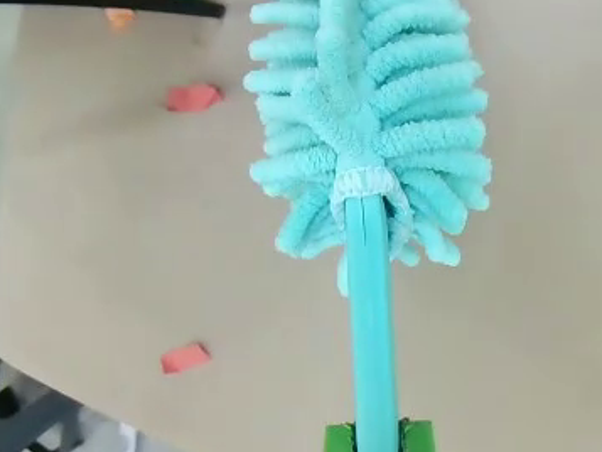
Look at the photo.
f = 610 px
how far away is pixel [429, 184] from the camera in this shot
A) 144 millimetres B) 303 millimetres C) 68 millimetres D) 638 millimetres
A) 144 millimetres
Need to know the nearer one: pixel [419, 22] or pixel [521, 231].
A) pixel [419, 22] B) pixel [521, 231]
A) pixel [419, 22]
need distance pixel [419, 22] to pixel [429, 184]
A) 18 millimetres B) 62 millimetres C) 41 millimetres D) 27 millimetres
C) 41 millimetres
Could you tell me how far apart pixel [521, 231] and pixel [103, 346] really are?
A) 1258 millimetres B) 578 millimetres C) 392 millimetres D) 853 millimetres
C) 392 millimetres
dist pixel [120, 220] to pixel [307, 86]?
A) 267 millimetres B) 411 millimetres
B) 411 millimetres
